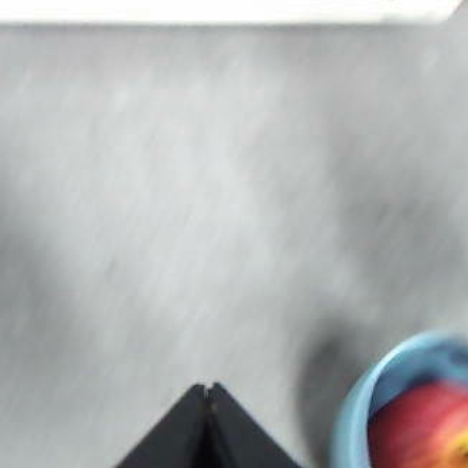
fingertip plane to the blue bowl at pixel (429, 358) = 208 mm
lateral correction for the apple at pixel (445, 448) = right
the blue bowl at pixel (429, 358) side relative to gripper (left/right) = right
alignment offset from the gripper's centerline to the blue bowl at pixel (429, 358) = right: 119 mm, down: 94 mm
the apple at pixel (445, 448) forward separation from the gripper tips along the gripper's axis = 165 mm
